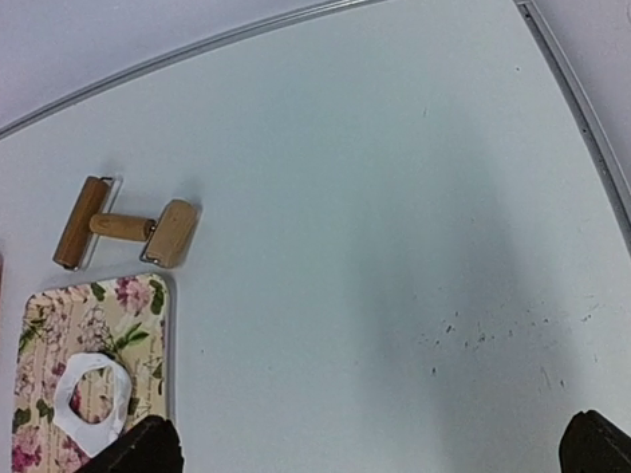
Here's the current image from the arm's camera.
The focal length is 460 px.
How far do I shift left or right to line up with the flowered tray at x=114, y=318, in m? No need to be exact. left: 0.25 m
From the tips of the fingers, how far forward along the approach axis is the flowered tray at x=114, y=318, in m? No need to be exact. 0.24 m
